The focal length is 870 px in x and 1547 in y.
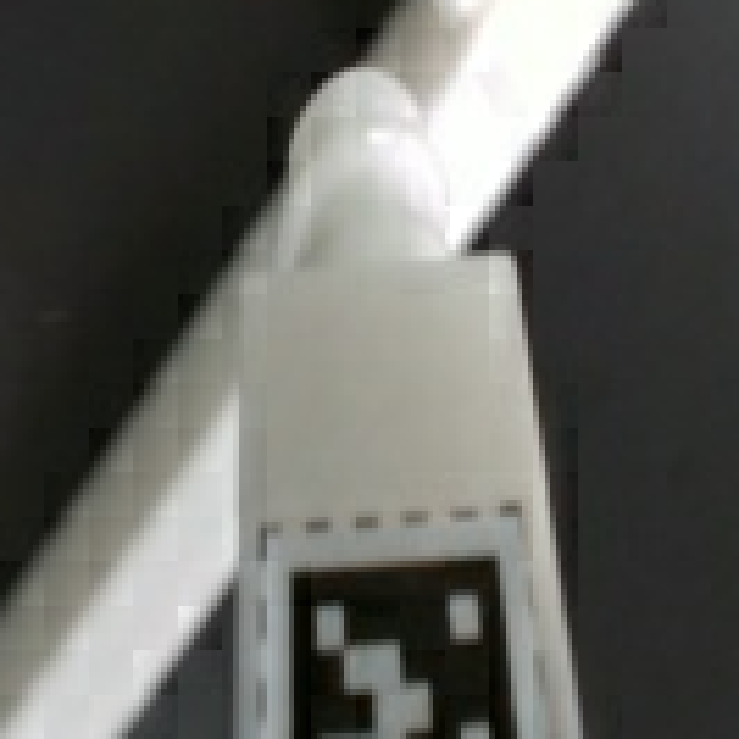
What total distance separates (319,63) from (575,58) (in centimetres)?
5.6

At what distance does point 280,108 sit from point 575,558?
11.7 cm

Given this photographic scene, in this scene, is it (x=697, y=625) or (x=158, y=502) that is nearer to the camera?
(x=158, y=502)

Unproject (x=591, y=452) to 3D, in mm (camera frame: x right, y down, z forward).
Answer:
(62, 13, 246)

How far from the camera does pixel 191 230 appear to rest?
20.2 cm

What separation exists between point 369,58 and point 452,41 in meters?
0.021

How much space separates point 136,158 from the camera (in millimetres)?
195

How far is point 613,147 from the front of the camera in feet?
0.725

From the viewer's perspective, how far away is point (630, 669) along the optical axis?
0.902 feet

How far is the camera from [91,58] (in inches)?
7.36

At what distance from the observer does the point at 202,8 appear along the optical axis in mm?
189

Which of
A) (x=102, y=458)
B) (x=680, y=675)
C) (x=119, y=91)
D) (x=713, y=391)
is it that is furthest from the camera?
(x=680, y=675)

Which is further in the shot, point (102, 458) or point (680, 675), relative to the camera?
point (680, 675)

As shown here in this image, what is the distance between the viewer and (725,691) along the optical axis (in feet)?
0.947

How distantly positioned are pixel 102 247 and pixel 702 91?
14.7 cm

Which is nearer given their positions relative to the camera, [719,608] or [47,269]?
[47,269]

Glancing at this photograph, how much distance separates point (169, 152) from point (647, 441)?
0.140 m

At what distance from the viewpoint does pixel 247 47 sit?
193 mm

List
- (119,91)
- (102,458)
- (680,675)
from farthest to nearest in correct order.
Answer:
(680,675) → (102,458) → (119,91)

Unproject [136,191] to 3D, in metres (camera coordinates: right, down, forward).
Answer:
(-0.052, -0.022, 0.197)

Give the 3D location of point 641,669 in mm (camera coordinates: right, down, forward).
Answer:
(86, 53, 276)

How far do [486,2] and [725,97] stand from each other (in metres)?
0.077

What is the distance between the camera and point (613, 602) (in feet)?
0.867
